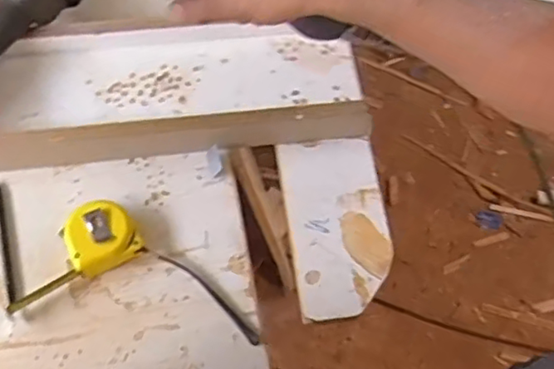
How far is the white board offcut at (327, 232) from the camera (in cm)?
62.7
